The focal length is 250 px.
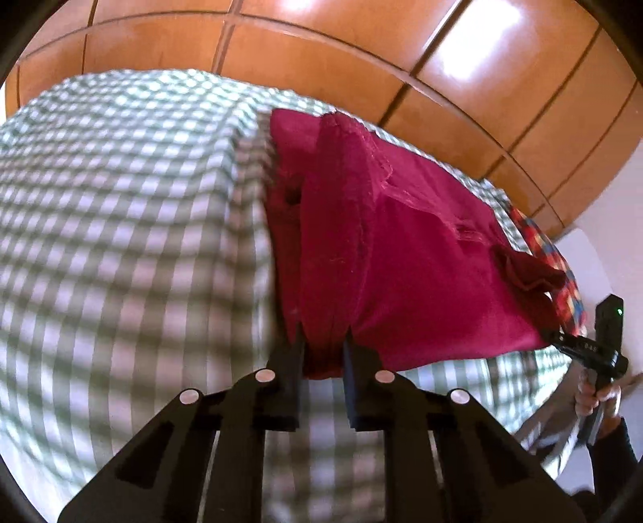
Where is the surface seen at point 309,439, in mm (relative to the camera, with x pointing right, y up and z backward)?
(-6, -100, -120)

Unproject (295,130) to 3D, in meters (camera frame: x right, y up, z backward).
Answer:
(-0.030, 0.172, -0.270)

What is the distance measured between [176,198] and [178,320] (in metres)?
0.110

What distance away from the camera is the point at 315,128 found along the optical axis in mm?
289

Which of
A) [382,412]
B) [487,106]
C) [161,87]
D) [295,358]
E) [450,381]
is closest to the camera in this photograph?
[382,412]

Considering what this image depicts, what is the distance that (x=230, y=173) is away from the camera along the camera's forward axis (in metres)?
0.201

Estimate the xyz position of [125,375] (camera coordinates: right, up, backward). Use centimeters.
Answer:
(-10.7, -5.8, -9.5)

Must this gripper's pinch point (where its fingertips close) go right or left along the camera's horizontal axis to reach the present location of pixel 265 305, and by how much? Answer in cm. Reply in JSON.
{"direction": "left", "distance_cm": 3.2}

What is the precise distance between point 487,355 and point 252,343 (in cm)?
22.0

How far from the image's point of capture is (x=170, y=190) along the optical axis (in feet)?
0.586

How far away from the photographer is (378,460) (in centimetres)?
12.6

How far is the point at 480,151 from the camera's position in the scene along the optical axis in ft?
1.797

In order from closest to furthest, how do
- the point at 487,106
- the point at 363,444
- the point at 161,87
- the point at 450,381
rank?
the point at 363,444
the point at 450,381
the point at 161,87
the point at 487,106

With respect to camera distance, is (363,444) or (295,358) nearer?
(295,358)

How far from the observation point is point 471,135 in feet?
1.661

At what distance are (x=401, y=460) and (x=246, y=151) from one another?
27.5cm

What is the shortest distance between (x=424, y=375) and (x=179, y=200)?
0.819ft

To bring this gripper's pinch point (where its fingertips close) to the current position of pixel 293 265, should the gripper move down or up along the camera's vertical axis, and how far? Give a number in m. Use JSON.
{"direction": "up", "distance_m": 0.038}

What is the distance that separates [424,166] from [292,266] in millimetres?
274

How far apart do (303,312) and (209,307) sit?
0.196 ft

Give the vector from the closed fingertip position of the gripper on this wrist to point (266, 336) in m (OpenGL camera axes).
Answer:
(-0.030, -0.004, -0.006)

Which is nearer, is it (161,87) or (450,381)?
(450,381)

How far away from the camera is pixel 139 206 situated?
0.516 feet

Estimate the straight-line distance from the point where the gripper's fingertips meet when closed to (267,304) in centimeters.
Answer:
3.8

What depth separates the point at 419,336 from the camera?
163mm

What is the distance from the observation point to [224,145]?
21.3 cm

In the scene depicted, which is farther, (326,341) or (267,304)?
(267,304)
